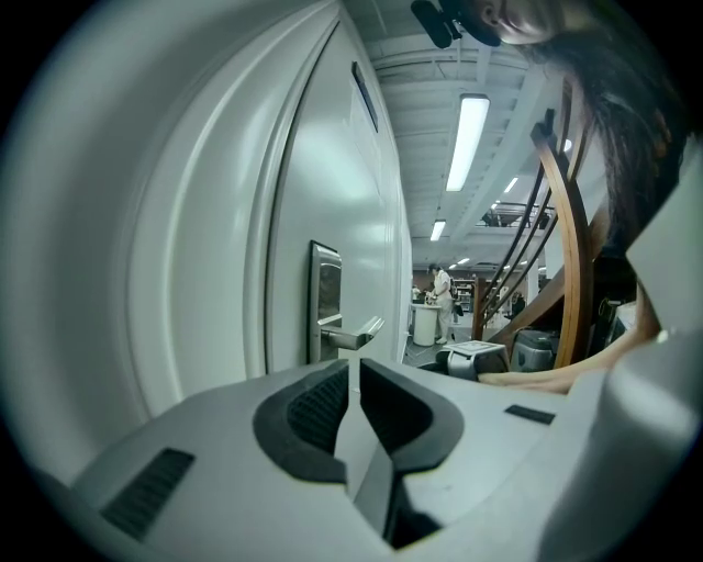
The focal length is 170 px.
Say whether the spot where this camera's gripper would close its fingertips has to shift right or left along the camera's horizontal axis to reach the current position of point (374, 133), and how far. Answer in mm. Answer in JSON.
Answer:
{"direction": "right", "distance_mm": 70}

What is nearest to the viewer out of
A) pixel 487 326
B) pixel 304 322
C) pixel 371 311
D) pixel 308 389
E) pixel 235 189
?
pixel 308 389

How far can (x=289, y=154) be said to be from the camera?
5.89 inches

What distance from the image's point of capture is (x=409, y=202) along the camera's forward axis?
2.544 metres

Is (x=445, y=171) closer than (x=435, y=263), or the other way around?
(x=445, y=171)

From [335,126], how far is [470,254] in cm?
455.4

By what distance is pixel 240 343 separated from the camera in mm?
107

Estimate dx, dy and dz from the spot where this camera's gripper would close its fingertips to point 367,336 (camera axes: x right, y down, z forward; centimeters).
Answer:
(1.2, 2.3, 10.8)

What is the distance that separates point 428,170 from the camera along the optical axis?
5.613 feet

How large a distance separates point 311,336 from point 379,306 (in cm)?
41.7

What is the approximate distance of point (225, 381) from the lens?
0.088 meters

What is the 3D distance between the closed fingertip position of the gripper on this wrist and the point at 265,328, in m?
0.094

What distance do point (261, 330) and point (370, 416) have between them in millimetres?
111

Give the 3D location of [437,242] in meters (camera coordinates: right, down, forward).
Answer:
(2.023, -0.918, 3.639)

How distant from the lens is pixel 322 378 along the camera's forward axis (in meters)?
0.079

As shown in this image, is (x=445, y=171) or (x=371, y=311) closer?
(x=371, y=311)

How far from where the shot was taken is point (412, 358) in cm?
226.4

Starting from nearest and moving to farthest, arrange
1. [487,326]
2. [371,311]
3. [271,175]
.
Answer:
[271,175], [371,311], [487,326]

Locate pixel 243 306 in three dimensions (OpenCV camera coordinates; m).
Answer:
(-0.085, 0.020, 0.114)

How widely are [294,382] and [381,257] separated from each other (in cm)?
55.8

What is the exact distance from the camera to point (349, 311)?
0.324 m

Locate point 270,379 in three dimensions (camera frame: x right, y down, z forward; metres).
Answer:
(-0.042, 0.051, 0.073)

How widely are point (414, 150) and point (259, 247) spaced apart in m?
2.009

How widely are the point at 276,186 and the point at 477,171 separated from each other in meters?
2.510

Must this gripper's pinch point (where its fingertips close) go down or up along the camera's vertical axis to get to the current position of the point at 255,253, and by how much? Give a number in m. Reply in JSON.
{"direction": "up", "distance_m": 0.076}

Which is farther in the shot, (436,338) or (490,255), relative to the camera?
(490,255)

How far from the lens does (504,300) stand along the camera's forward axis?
5.300ft
